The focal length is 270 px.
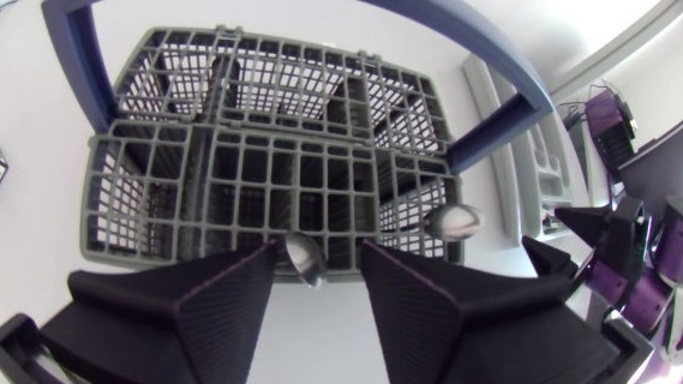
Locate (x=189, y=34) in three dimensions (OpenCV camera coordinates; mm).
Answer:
(-95, -100, 131)

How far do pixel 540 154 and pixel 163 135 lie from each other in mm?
556

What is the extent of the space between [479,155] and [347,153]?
8.1 cm

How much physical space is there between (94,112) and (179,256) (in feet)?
0.265

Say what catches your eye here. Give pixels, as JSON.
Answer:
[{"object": "basket", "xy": [257, 174]}]

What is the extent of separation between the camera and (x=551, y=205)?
0.408 metres

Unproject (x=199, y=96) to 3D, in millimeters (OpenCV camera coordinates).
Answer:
(-74, -50, 123)

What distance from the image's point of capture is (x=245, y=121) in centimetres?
12.9

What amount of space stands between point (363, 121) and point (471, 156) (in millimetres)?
70

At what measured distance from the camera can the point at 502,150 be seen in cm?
35.7

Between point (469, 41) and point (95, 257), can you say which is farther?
point (95, 257)

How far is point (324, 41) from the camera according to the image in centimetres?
32.8

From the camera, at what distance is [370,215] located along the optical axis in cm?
14.1

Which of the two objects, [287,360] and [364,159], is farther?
[287,360]

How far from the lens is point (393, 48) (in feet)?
1.236

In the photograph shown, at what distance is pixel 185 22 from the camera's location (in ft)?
0.849

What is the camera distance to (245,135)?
0.127 meters
